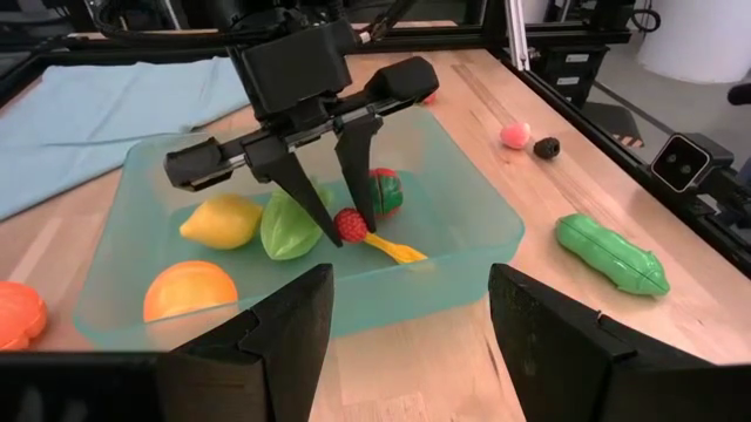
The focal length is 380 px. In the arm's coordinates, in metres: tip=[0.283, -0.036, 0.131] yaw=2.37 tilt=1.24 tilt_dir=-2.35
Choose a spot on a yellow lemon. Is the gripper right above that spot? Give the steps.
Yellow lemon: pixel (224, 219)
Where the gripper would land: below the picture
Offset right in the picture ~ -0.125 m
Offset up in the picture ~ 0.145 m
Picture right, in the arm's axes = (cos(yaw), sin(yaw)) = (cos(2.37), sin(2.37)) = (-0.717, 0.697)
Picture up, in the arm's axes = (-sin(yaw), cos(yaw)) = (-0.697, -0.717)
Move = offset right * picture right + offset up * picture up = -0.125 * (-0.717, 0.697) + 0.145 * (-0.697, -0.717) = (-0.011, -0.191) m
Goal = tip + move = (0.283, -0.036) + (-0.011, -0.191) = (0.272, -0.227) m
Length of the move = sqrt((-0.011)**2 + (-0.191)**2) = 0.191 m
Lined up (within 0.02 m)? 0.191 >= 0.02, so no
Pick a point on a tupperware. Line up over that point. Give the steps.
Tupperware: pixel (493, 223)
Where the gripper would land: below the picture
Offset right in the picture ~ 0.074 m
Offset up in the picture ~ 0.139 m
Picture right, in the arm's axes = (cos(yaw), sin(yaw)) = (cos(2.37), sin(2.37)) = (-0.717, 0.697)
Picture up, in the arm's axes = (-sin(yaw), cos(yaw)) = (-0.697, -0.717)
Move = offset right * picture right + offset up * picture up = 0.074 * (-0.717, 0.697) + 0.139 * (-0.697, -0.717) = (-0.150, -0.048) m
Goal = tip + move = (0.283, -0.036) + (-0.150, -0.048) = (0.133, -0.084) m
Length of the move = sqrt((-0.150)**2 + (-0.048)**2) = 0.157 m
Lined up already (within 0.02 m)? 0.157 >= 0.02, so no
